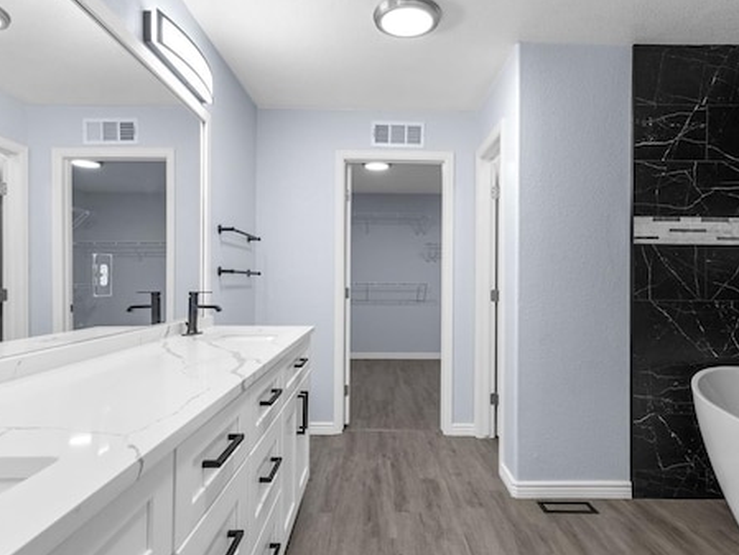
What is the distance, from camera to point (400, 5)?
2305 millimetres

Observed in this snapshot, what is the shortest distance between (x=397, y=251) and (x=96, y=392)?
6.49m

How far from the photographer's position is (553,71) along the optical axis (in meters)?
2.71

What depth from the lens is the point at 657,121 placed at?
2688 mm

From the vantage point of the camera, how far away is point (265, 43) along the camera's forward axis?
2780 mm

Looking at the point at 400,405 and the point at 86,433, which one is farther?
the point at 400,405

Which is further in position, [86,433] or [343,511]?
[343,511]

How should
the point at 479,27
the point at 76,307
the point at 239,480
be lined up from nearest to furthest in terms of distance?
the point at 239,480, the point at 76,307, the point at 479,27

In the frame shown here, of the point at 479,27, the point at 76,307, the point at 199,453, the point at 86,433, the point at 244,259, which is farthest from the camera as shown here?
the point at 244,259

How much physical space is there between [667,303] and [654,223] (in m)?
0.43

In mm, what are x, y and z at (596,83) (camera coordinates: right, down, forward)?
(1193, -1012, 2715)

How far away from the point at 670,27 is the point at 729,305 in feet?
4.72

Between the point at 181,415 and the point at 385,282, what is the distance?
21.8 feet

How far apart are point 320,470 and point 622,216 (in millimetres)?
2197

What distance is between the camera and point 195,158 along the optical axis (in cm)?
242

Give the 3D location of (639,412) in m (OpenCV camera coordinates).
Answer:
(1.42, 0.71, 2.63)

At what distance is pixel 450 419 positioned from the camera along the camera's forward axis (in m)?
3.68

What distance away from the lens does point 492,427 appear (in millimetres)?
3630

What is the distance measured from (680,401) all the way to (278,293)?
2.61 m

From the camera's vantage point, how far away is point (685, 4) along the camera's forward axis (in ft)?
7.68

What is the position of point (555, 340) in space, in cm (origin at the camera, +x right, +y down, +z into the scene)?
(98, 33, 266)

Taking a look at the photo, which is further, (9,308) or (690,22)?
(690,22)

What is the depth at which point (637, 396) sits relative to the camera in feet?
8.64
